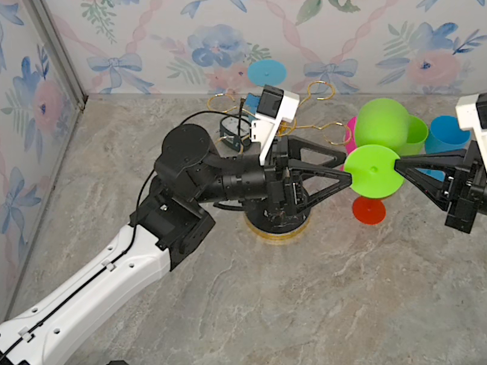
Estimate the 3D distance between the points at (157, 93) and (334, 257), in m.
0.674
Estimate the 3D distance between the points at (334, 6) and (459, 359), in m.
0.780
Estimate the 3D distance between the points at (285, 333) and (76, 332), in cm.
50.1
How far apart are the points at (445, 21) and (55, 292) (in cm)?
101.3
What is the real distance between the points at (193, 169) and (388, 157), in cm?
23.6
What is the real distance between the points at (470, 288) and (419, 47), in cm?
59.3
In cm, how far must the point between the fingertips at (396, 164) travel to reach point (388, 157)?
1.5
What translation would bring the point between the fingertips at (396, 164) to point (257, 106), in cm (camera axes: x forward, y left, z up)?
-1.3, 17.1, 7.1
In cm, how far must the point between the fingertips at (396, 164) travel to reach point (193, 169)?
24.7
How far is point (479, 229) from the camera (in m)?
0.987
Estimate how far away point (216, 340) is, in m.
0.840
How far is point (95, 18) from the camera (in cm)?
107.7
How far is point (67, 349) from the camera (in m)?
0.437
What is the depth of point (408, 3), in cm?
105.1
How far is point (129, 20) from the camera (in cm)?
107.8
